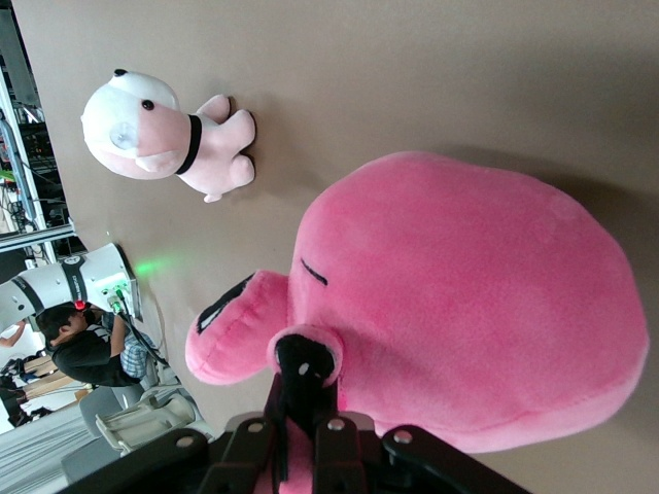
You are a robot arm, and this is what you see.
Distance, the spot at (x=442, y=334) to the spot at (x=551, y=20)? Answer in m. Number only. 0.204
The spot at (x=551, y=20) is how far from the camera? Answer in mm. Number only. 234
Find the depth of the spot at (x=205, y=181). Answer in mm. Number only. 489
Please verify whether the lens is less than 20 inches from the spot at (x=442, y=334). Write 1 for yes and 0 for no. 1
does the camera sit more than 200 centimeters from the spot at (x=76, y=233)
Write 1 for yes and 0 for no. 0
